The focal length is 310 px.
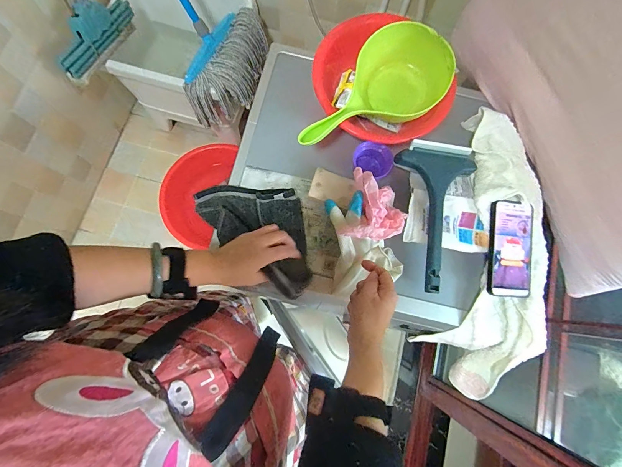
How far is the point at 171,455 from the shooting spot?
213 millimetres

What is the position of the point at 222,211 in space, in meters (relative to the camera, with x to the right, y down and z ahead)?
(-0.156, -0.039, 0.540)

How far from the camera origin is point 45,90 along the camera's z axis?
1.065 metres

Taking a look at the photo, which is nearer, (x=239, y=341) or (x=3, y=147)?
(x=239, y=341)

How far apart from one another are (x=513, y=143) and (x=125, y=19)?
1204mm

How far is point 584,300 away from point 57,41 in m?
1.862

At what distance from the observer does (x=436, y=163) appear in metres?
0.521

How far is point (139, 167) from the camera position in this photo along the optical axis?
142.8 centimetres

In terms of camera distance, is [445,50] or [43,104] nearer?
[445,50]

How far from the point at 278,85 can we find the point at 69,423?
59.6 cm

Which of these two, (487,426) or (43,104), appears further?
(43,104)

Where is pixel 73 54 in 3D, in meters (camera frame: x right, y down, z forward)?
(-0.701, -0.528, 0.907)

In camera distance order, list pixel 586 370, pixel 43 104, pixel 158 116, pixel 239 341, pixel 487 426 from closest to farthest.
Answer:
pixel 239 341, pixel 487 426, pixel 586 370, pixel 43 104, pixel 158 116

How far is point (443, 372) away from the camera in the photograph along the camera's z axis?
1.229 meters

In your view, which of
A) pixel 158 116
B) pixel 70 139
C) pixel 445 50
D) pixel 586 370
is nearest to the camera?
pixel 445 50

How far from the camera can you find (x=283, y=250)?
474 mm

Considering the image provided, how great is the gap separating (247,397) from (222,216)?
29.6cm

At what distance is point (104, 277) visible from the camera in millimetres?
371

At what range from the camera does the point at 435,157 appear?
520mm

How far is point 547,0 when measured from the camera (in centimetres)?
55.1

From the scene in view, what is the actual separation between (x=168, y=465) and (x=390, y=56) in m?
0.610

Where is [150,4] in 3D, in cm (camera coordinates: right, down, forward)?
(-58.3, -83.2, 111.9)

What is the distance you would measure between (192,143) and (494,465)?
72.24 inches
